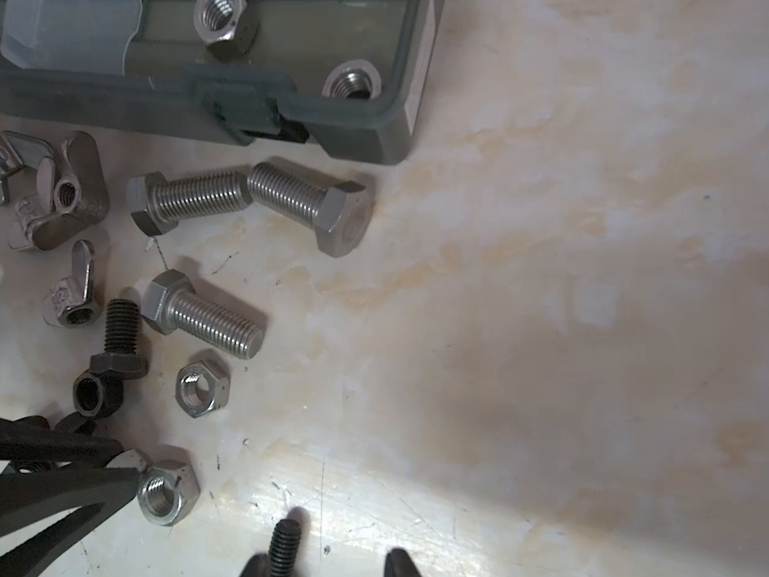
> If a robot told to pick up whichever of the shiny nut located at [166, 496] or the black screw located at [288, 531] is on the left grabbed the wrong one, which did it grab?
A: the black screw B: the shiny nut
A: the black screw
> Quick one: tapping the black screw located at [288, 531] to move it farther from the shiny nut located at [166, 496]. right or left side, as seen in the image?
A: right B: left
B: left
